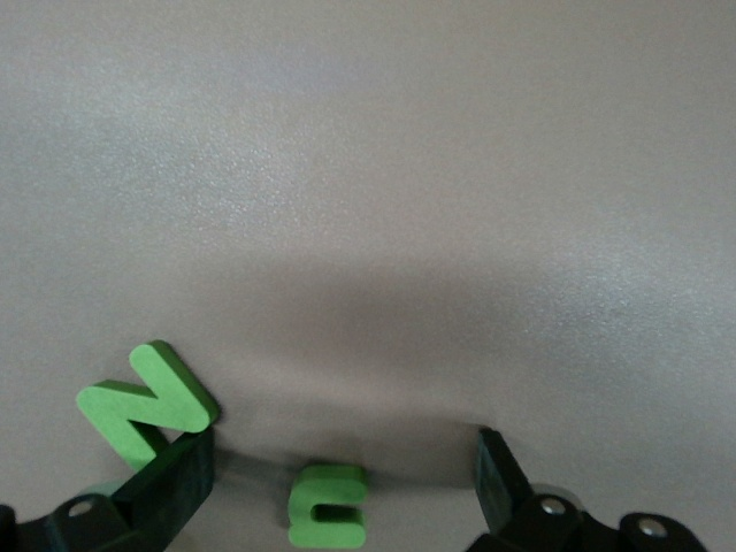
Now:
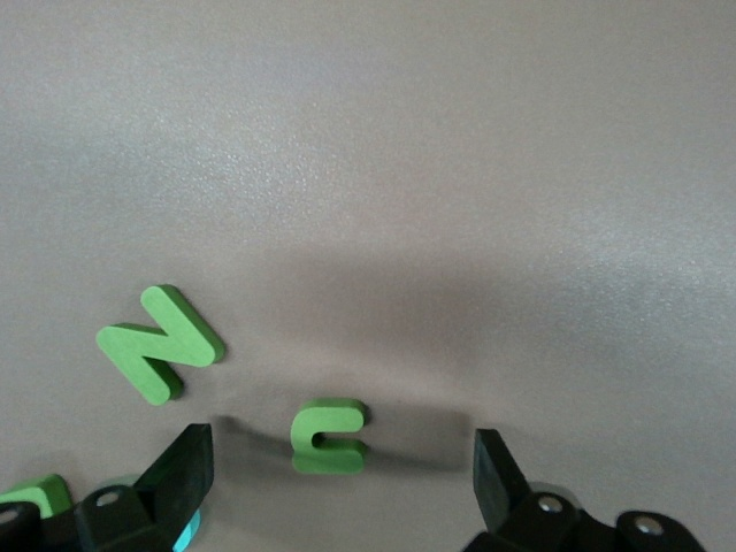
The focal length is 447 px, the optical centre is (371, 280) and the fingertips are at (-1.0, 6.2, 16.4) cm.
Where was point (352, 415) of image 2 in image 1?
[354, 487]
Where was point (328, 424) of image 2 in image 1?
[328, 496]
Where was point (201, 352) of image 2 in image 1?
[194, 417]
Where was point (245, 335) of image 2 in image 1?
[241, 392]
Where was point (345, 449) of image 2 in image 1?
[346, 521]
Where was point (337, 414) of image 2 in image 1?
[338, 486]
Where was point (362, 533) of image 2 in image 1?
out of view
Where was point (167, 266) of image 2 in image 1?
[157, 316]
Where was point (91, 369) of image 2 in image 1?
[67, 429]
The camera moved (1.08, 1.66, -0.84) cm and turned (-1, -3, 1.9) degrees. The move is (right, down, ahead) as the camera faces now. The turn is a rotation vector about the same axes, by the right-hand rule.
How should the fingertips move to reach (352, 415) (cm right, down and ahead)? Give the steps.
In image 1: (354, 487)
Lens distortion: small
Without the rotation = (354, 487) rotated by (1, 3, -1.9) degrees = (384, 478)
Shift in y = 478 − 415 = 63 px
Pixels from centre = 478 − 280 = 198 px
Depth = (focal length × move down − pixels from centre × move ahead) ÷ shift = (447 × 1.66 − 198 × (-0.84)) ÷ 63 = (742.02 − (-166.32)) ÷ 63 = 908.34 ÷ 63 = 14.4 cm
Right of the camera = (x − centre x) × depth ÷ focal length = (352 − 371) × 14.4 ÷ 447 = -0.6 cm
Down from the camera = (y − centre y) × depth ÷ focal length = (415 − 280) × 14.4 ÷ 447 = 4.3 cm
From the fingertips = (right, down, depth) − fingertips = (-0.6, 4.3, 14.4) − (-1.0, 6.2, 16.4) = (0.4, -1.9, -2.0) cm
Would closing now pinch that exact spot? no
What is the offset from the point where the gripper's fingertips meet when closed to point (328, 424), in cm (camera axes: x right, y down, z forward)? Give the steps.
In image 1: (328, 496)
Lens distortion: small
Without the rotation = (328, 496) rotated by (1, 3, -1.9) degrees = (359, 487)
Shift in y = 487 − 424 = 63 px
Pixels from centre = 487 − 280 = 207 px
Depth = (focal length × move down − pixels from centre × move ahead) ÷ shift = (447 × 1.66 − 207 × (-0.84)) ÷ 63 = (742.02 − (-173.88)) ÷ 63 = 915.9 ÷ 63 = 14.5 cm
Right of the camera = (x − centre x) × depth ÷ focal length = (328 − 371) × 14.5 ÷ 447 = -1.4 cm
Down from the camera = (y − centre y) × depth ÷ focal length = (424 − 280) × 14.5 ÷ 447 = 4.7 cm
From the fingertips = (right, down, depth) − fingertips = (-1.4, 4.7, 14.5) − (-1.0, 6.2, 16.4) = (-0.4, -1.5, -1.9) cm
Would closing now pinch that exact spot? maybe
